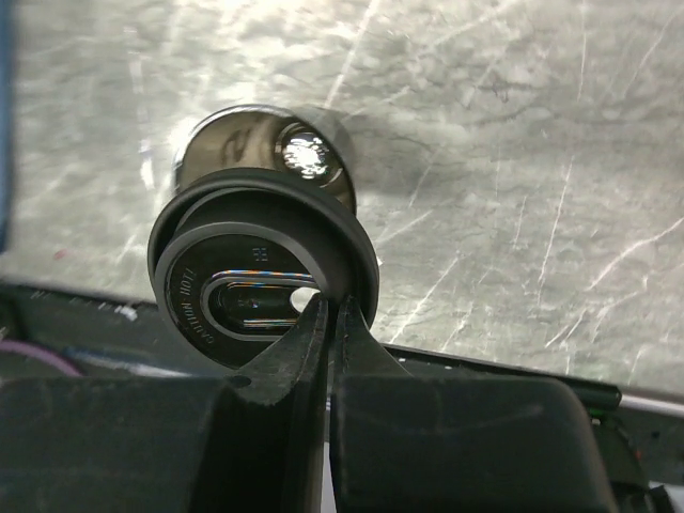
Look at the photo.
The spot at pixel x=444, y=125 has a depth from the camera of 10.2 inches.
The camera's distance to the spot at pixel x=243, y=313 comes out to 6.1 inches.
Straight-line distance, the spot at pixel x=135, y=119 to the spot at pixel x=472, y=355: 12.0 inches.
The spot at pixel x=243, y=313 lies at a distance from the spot at pixel x=444, y=125 of about 6.9 inches.
